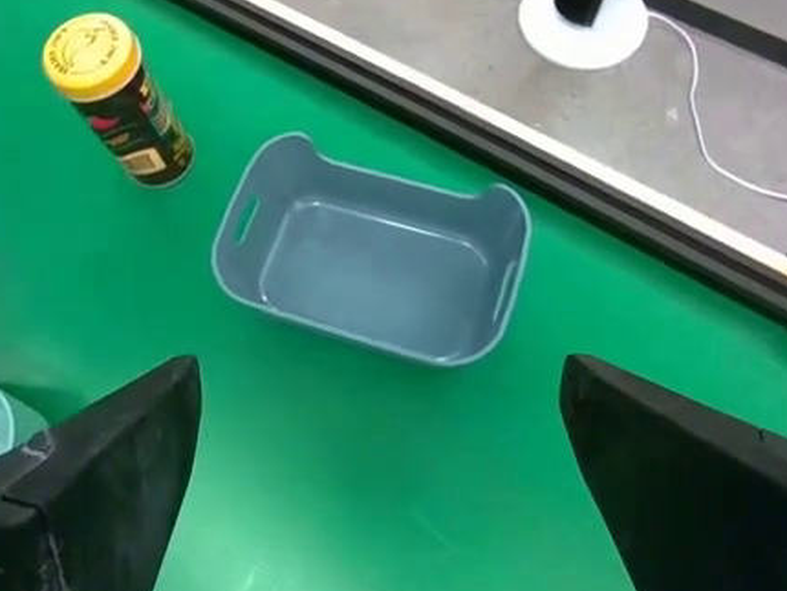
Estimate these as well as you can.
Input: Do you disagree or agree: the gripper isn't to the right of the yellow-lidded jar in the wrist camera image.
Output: disagree
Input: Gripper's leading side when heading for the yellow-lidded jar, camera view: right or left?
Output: left
